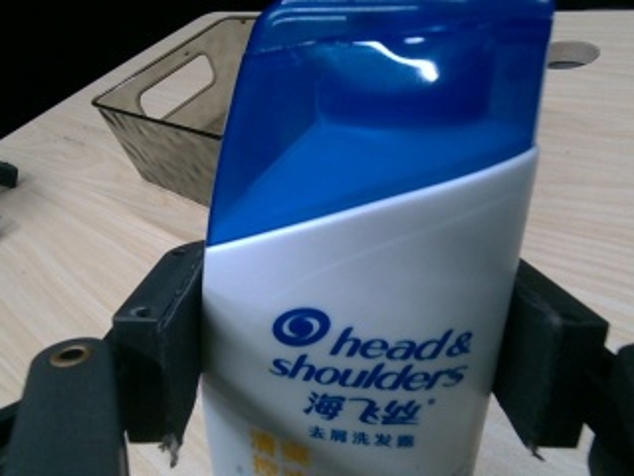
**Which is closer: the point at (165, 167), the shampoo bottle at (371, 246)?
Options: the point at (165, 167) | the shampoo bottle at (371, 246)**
the shampoo bottle at (371, 246)

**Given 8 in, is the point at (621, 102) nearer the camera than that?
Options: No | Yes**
No

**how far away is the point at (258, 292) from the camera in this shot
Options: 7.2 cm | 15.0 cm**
7.2 cm

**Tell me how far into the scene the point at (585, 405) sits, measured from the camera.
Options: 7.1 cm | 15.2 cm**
7.1 cm

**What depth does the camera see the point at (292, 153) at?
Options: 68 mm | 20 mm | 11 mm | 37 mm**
68 mm

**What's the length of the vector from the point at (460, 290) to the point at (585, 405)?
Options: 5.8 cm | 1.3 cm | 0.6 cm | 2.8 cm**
2.8 cm

